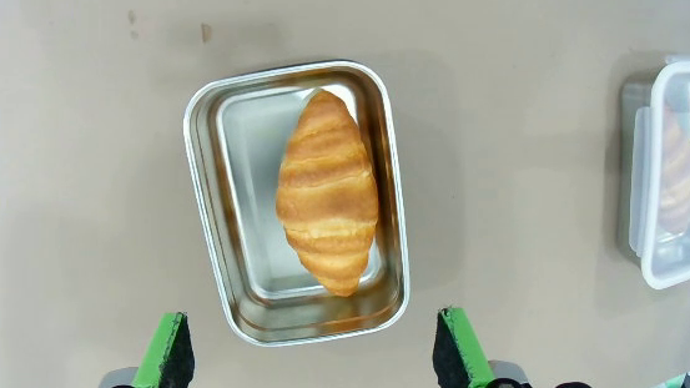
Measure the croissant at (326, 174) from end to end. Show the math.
True span: about 13.8 cm
Opposite edges: (326, 91), (326, 287)
Span in pixels = 287 - 91 = 196 px
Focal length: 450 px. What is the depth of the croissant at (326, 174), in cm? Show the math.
Depth = focal length * true span / span in pixels = 450 * 13.8 / 196 = 31.7 cm
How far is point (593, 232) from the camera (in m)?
0.342
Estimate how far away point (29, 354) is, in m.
0.386
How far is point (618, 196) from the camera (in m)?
0.333
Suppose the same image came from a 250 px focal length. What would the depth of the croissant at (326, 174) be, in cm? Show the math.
Depth = focal length * true span / span in pixels = 250 * 13.8 / 196 = 17.6 cm
